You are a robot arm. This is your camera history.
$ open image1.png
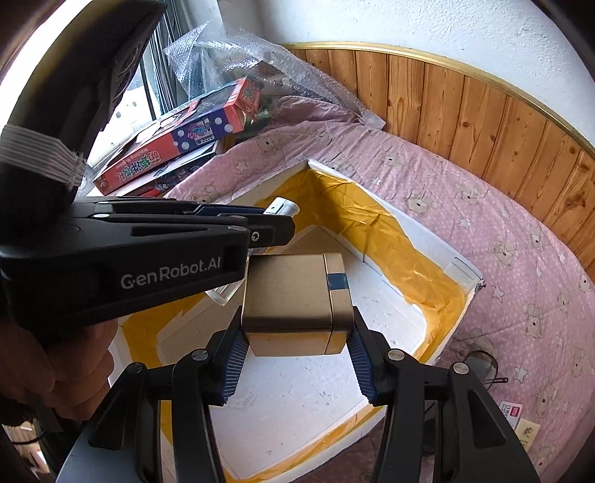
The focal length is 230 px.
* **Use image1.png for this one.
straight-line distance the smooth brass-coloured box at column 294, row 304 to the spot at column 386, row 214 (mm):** 143
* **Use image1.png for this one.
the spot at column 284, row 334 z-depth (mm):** 99
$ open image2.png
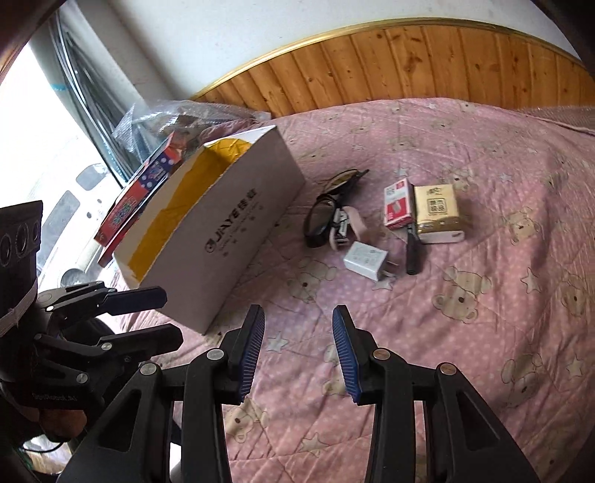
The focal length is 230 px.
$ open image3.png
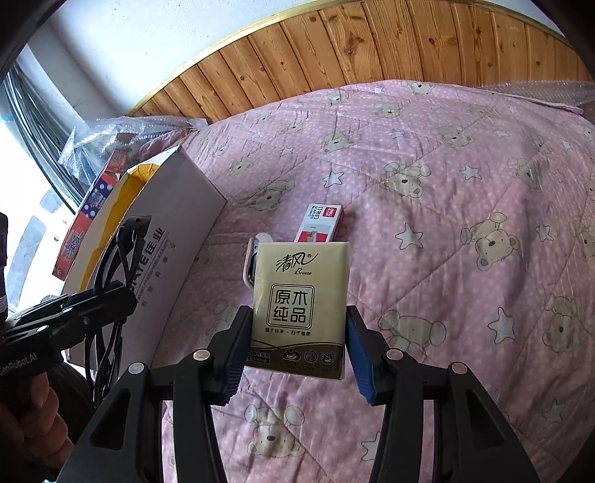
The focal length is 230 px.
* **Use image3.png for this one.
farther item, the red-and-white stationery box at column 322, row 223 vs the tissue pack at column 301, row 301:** red-and-white stationery box
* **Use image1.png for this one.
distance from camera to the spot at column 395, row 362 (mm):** 70
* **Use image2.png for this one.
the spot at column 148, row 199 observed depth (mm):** 592
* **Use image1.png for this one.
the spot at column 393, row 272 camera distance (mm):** 247
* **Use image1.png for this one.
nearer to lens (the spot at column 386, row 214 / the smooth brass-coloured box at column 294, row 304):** smooth brass-coloured box at column 294, row 304
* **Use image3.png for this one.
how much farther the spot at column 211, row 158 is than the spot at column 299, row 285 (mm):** 346
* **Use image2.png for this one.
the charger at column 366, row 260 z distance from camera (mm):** 235
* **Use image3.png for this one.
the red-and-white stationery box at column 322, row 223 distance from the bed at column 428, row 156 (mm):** 170
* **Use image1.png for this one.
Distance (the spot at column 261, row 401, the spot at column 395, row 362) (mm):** 208
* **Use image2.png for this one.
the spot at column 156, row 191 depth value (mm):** 590
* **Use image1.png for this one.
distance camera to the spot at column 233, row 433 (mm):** 194
